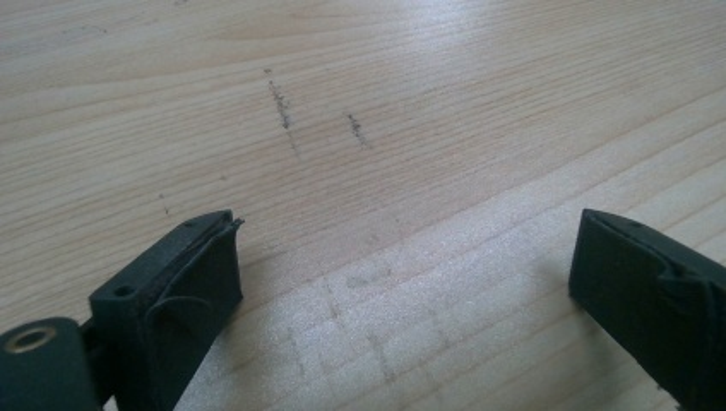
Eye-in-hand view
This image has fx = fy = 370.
Question: What's the distance to the surface at <523, 348> from the camera position? A rough figure will do.
Answer: 9 centimetres.

Question: How far is the surface at <564, 204> to the surface at <237, 360>? A rough figure will do.
Answer: 10 centimetres.

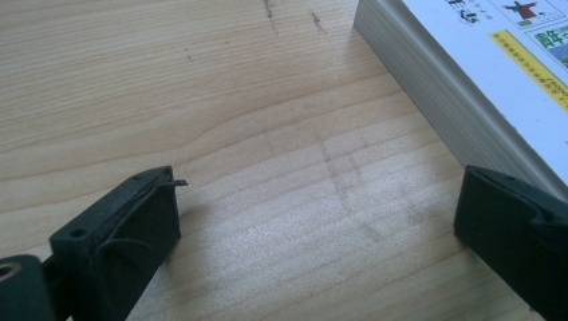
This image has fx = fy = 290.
Question: What's the distance to the surface at <52, 173> from the camera position? A rough figure will do.
Answer: 11 centimetres.

Question: How far is the surface at <52, 173> to the surface at <221, 32>? A rough figure will do.
Answer: 9 centimetres.

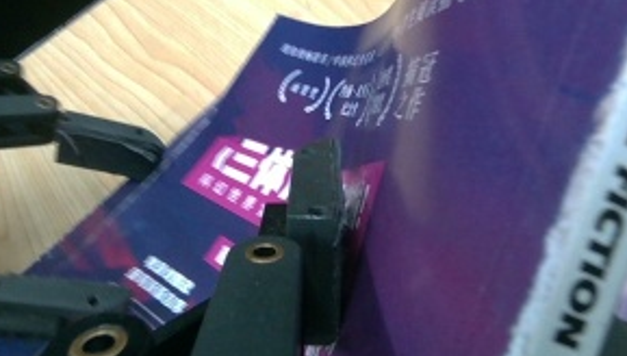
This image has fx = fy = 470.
Question: What's the distance to the surface at <172, 113> from the camera position? A rough figure will do.
Answer: 26 centimetres.

Question: How far is the surface at <252, 133> to the surface at <172, 113>? A rough figure will do.
Answer: 8 centimetres.

